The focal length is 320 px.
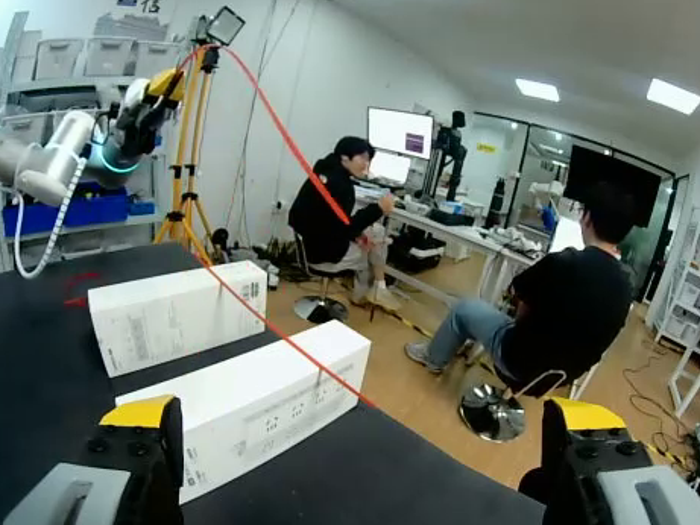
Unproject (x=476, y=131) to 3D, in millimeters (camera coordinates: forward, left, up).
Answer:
(5325, -2344, 2478)

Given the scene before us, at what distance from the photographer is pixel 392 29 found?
9.987ft

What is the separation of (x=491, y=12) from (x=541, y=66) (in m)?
1.192

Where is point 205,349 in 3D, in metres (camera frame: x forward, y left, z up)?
(0.449, 0.225, -0.135)

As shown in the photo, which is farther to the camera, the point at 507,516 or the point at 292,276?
the point at 292,276

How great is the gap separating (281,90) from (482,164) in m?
4.152

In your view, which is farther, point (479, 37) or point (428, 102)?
point (428, 102)

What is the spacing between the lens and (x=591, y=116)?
3407mm

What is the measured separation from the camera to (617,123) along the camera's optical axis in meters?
3.102

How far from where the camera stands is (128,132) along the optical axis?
38.4 centimetres

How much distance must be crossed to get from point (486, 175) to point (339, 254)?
4.595 meters

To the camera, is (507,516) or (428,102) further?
(428,102)

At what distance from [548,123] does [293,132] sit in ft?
14.697

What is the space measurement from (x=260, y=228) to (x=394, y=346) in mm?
1787

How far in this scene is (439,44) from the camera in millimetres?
3178

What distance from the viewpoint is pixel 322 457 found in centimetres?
31.5

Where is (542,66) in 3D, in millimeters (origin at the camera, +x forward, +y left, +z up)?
(2654, -2174, 2268)

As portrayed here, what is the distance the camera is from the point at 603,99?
265.5cm

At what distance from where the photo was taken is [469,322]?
1.397 meters

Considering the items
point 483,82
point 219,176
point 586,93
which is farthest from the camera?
point 483,82

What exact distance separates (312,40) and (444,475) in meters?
3.347

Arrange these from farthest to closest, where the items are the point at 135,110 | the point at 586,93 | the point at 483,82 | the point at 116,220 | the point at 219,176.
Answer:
1. the point at 483,82
2. the point at 586,93
3. the point at 219,176
4. the point at 116,220
5. the point at 135,110

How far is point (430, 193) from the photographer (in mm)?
3140
